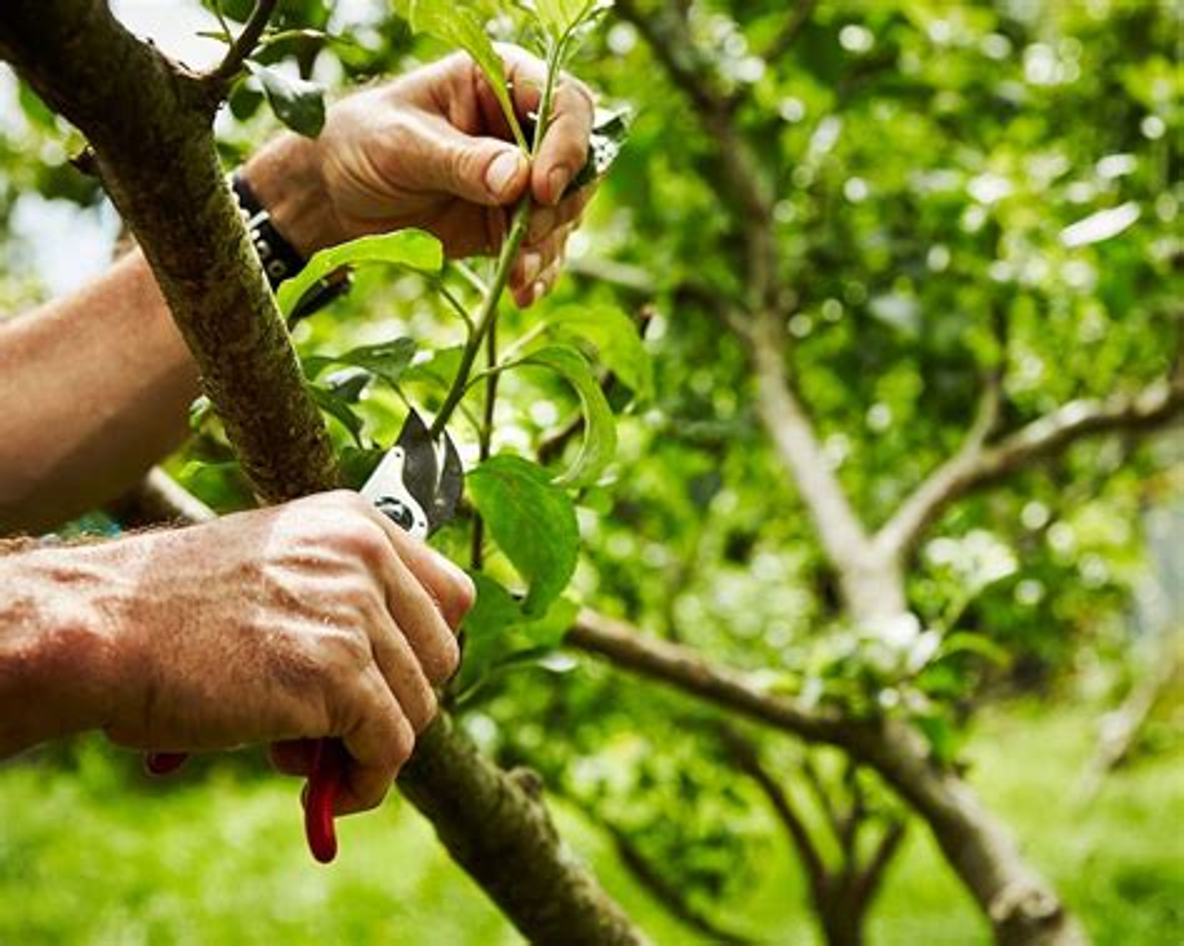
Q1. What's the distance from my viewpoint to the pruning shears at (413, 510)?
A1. ~0.866 meters

